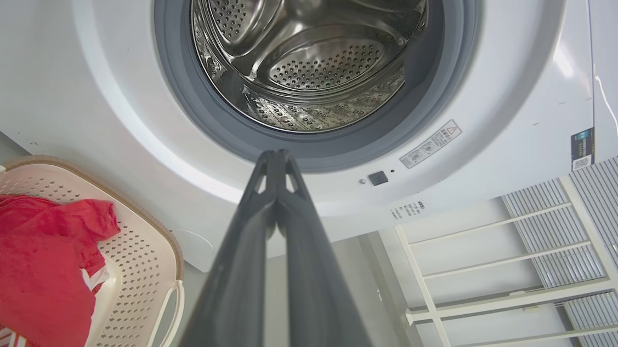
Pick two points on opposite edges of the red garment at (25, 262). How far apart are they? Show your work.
Actual span ≈ 17.2 cm
Opposite edges: (6, 326), (44, 199)
Span in pixels = √((44 - 6)² + (326 - 199)²) = 133 px
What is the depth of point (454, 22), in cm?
25.6
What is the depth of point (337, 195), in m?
0.424
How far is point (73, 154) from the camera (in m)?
0.410
